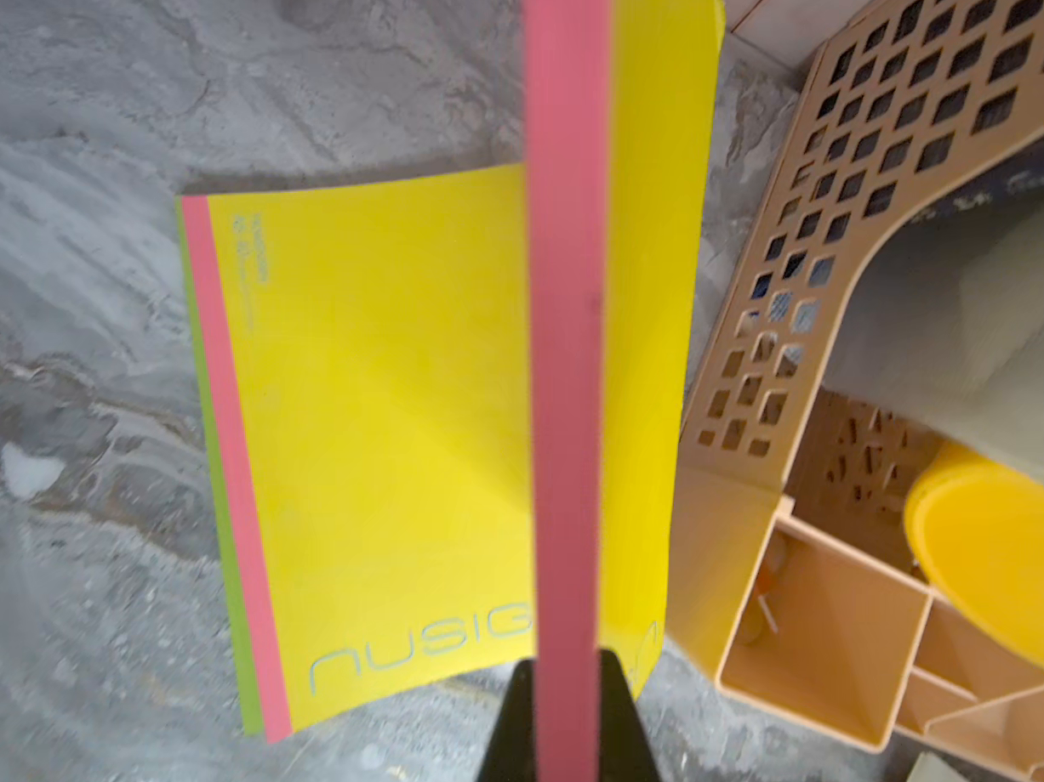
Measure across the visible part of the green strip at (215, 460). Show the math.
True size ≈ 20.7 cm
Edges: (180, 211), (254, 733)
Size in pixels = √((254 - 180)² + (733 - 211)²) = 527 px
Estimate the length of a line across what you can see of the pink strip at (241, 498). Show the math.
True size ≈ 21.6 cm
Edges: (193, 196), (279, 738)
Size in pixels = √((279 - 193)² + (738 - 196)²) = 549 px
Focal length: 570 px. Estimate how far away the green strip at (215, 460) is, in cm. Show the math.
Distance from the camera = focal length · true size / size in pixels = 570 · 20.7 / 527 = 22.4 cm
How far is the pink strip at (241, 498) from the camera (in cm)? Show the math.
Distance from the camera = focal length · true size / size in pixels = 570 · 21.6 / 549 = 22.4 cm
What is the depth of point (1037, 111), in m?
0.183
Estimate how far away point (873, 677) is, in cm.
23.5
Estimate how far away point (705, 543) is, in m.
0.241
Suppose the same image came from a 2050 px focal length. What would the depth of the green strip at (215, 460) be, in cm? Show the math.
Distance from the camera = focal length · true size / size in pixels = 2050 · 20.7 / 527 = 80.5 cm
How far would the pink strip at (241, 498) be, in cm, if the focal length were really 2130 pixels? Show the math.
Distance from the camera = focal length · true size / size in pixels = 2130 · 21.6 / 549 = 83.8 cm
